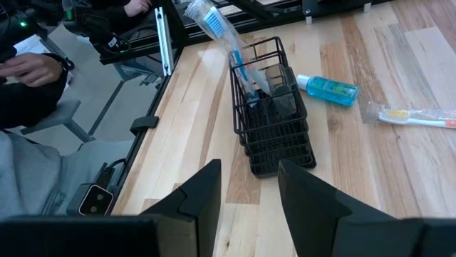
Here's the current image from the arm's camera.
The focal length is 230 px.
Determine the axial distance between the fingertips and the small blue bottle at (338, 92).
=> approximately 22.9 centimetres
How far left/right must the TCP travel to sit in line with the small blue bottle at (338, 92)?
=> 14.5 centimetres right
